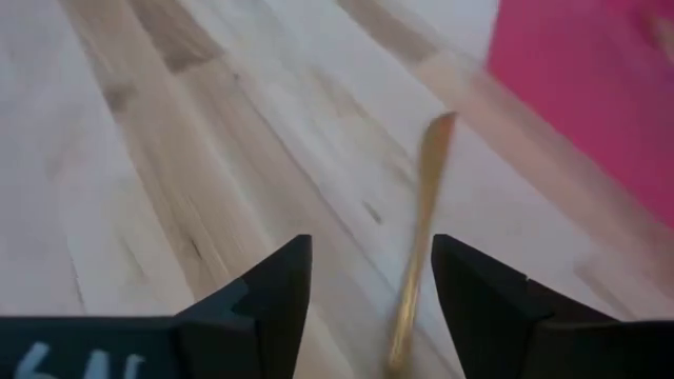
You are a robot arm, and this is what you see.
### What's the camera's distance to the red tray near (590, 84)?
approx. 0.217 m

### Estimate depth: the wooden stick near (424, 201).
approx. 0.180 m

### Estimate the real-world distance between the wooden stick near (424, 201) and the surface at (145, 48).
approx. 0.218 m

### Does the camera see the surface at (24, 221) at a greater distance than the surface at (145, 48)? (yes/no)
no

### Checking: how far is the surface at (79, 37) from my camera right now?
approx. 0.245 m

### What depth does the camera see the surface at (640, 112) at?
approx. 0.205 m

